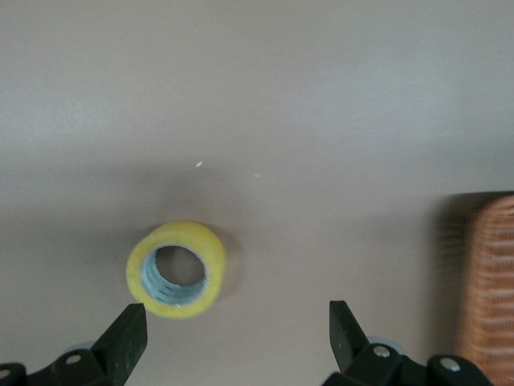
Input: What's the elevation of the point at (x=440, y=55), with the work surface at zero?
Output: Measured up from the work surface, the point at (x=440, y=55) is at 0 mm.
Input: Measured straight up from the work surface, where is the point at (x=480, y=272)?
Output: Relative to the work surface, the height of the point at (x=480, y=272) is 55 mm.
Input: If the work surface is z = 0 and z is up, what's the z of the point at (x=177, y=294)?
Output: The point at (x=177, y=294) is 18 mm above the work surface.
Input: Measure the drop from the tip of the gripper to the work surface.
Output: To bring its tips level with the work surface, the hand must descend 223 mm.
